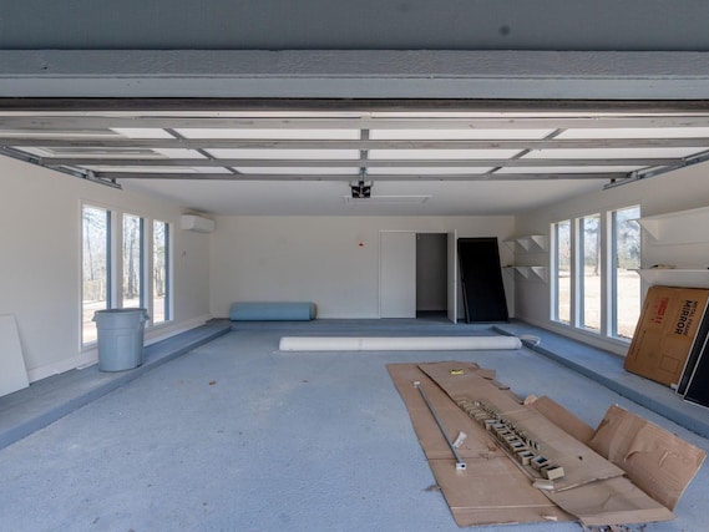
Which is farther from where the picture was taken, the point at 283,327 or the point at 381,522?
the point at 283,327

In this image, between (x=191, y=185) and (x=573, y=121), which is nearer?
(x=573, y=121)

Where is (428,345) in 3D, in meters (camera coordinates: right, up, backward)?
(1.08, -1.17, -5.25)

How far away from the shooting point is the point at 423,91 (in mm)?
1103

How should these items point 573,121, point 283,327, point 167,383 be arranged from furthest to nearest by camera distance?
point 283,327 → point 167,383 → point 573,121

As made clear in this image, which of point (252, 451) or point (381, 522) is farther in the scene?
point (252, 451)

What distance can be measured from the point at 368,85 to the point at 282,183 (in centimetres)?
368

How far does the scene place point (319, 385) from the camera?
12.7 ft

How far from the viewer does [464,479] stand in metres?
2.14

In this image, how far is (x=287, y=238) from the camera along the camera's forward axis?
782 centimetres

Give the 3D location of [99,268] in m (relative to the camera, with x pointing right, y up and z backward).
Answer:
(-3.25, -0.03, -4.73)

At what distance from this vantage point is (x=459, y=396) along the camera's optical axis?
3.41m

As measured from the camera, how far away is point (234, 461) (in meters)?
2.41

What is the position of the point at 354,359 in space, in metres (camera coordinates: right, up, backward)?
(0.01, -1.27, -4.90)

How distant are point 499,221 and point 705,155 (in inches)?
174

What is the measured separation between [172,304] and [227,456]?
446 cm

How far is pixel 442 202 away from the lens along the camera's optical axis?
233 inches

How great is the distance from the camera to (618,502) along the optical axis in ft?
6.13

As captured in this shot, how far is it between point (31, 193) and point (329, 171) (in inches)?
117

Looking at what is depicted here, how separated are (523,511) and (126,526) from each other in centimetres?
204

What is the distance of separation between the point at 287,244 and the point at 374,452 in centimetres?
583

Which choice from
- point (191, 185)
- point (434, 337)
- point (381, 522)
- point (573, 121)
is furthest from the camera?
point (434, 337)

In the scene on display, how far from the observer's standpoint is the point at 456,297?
23.4ft
